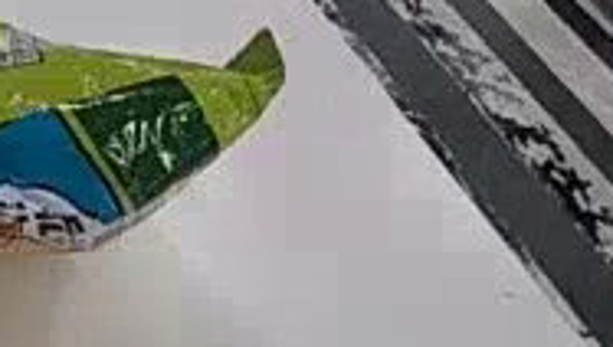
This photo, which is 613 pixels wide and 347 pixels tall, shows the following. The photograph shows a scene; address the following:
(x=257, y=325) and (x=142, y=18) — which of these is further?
(x=142, y=18)

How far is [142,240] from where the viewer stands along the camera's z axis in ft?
1.072

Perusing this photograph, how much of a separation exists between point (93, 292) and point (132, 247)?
3.3 cm

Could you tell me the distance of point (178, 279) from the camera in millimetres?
323

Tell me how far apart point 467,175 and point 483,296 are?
1.719 meters

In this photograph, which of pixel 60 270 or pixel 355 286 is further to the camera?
pixel 355 286

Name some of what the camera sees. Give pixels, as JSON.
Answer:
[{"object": "green bag", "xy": [155, 132]}]

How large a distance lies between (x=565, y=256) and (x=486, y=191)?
278 mm

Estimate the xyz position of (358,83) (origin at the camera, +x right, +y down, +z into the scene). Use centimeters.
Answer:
(3.6, -6.6, 53.1)

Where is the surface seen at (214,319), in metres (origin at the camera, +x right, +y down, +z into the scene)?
(-0.042, 0.066, 0.320)

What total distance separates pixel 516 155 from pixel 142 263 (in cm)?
216.9

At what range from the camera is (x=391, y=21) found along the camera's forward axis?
2559mm

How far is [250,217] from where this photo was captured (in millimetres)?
376

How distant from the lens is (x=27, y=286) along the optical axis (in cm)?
27.9

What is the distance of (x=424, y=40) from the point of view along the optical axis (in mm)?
2587

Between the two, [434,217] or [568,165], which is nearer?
[434,217]

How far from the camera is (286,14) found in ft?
1.792

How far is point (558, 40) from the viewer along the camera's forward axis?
3.331m
